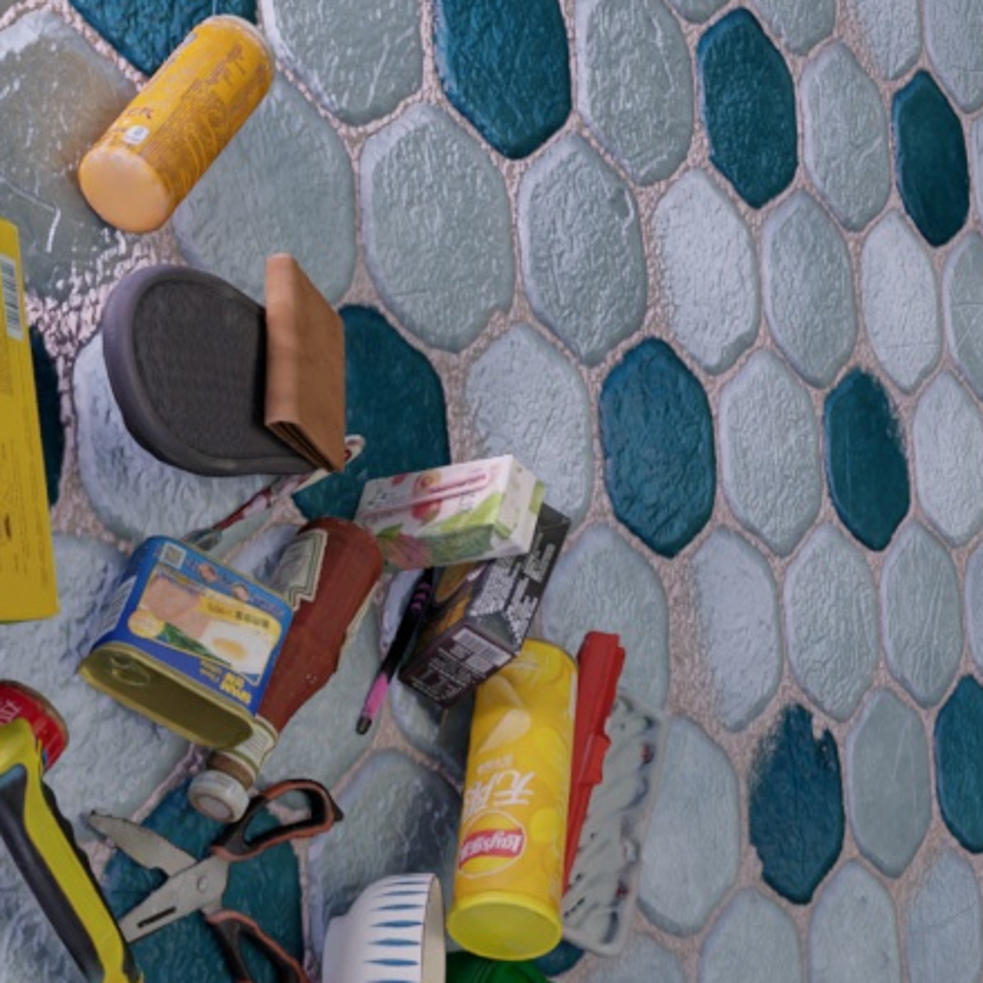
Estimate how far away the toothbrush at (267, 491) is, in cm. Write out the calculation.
Edges: (191, 546), (367, 439)
True span parallel to the image plane ≈ 12.6 cm
Span in pixels = √((367 - 191)² + (546 - 439)²) = 206 px
Focal length ≈ 2050 px
Depth = focal length × true span / span in pixels = 2050 × 12.6 / 206 = 125.4 cm
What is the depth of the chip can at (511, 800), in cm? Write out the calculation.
Edges: (527, 641), (502, 959)
True span parallel to the image plane ≈ 20.7 cm
Span in pixels = √((527 - 502)² + (959 - 641)²) = 319 px
Depth = focal length × true span / span in pixels = 2050 × 20.7 / 319 = 133.0 cm
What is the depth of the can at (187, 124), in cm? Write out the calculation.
Edges: (260, 32), (100, 217)
True span parallel to the image plane ≈ 14.2 cm
Span in pixels = √((260 - 100)² + (217 - 32)²) = 245 px
Depth = focal length × true span / span in pixels = 2050 × 14.2 / 245 = 118.8 cm
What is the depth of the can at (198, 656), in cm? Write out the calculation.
Edges: (81, 660), (252, 738)
True span parallel to the image plane ≈ 10.6 cm
Span in pixels = √((252 - 81)² + (738 - 660)²) = 188 px
Depth = focal length × true span / span in pixels = 2050 × 10.6 / 188 = 115.6 cm
